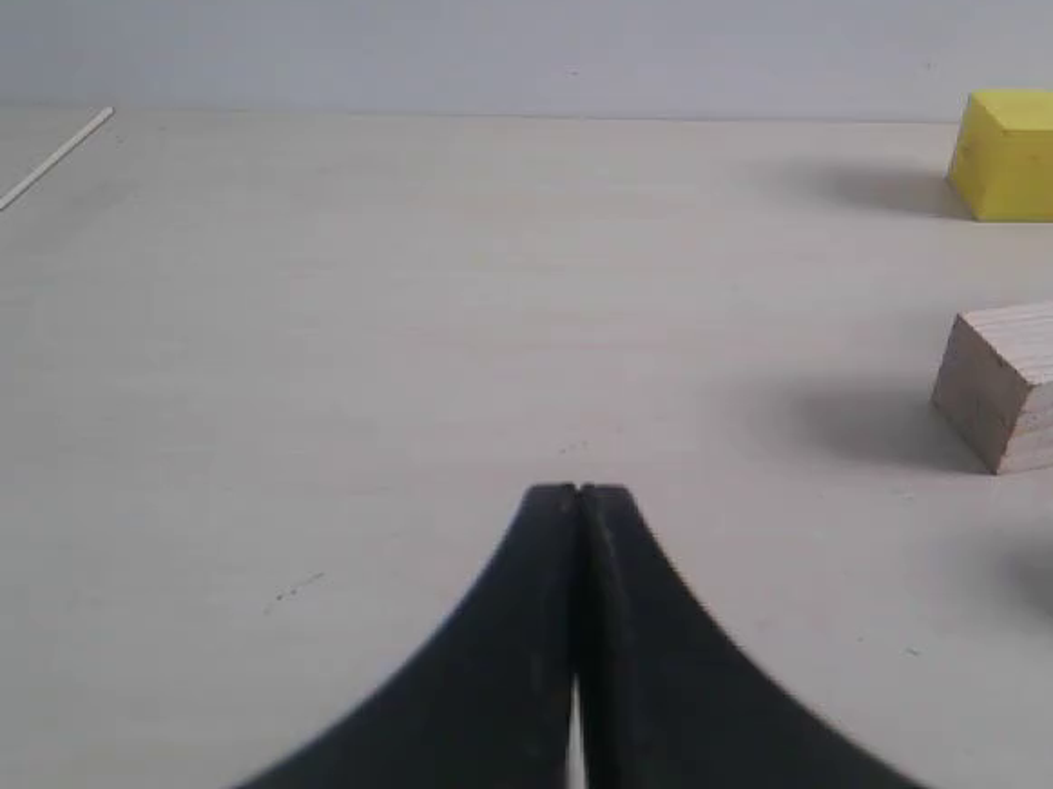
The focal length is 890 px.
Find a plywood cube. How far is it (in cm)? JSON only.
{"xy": [1033, 387], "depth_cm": 34.0}
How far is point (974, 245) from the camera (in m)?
0.519
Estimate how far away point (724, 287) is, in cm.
48.2
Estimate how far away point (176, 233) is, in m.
0.526
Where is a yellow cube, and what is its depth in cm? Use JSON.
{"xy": [1026, 155], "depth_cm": 51.1}
